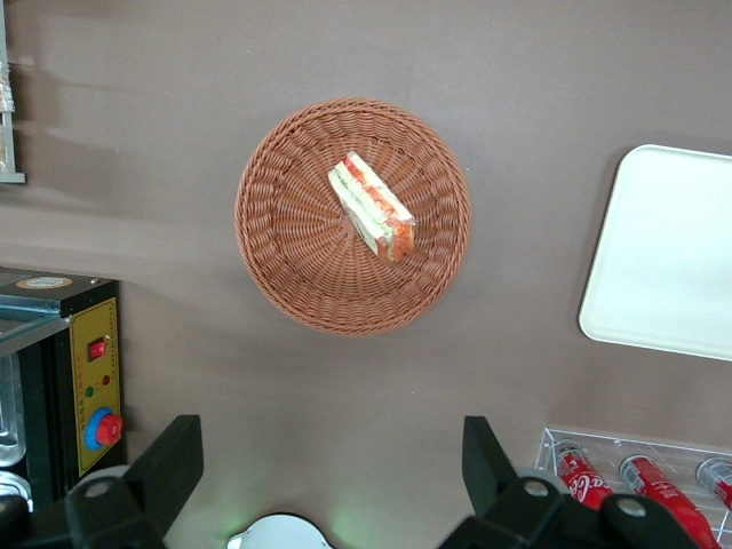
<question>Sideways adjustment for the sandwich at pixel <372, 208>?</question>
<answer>Right 1.8 centimeters</answer>
